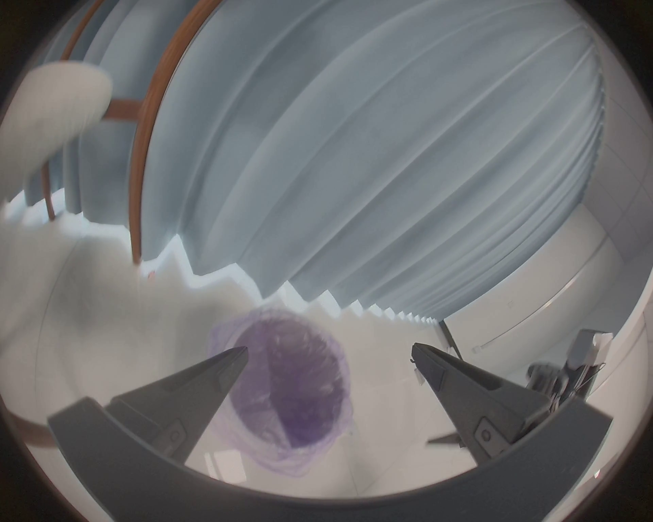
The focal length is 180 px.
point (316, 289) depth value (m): 0.590
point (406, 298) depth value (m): 1.000
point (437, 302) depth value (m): 1.261
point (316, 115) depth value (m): 0.229
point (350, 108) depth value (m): 0.263
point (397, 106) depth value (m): 0.246
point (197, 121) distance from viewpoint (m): 0.193
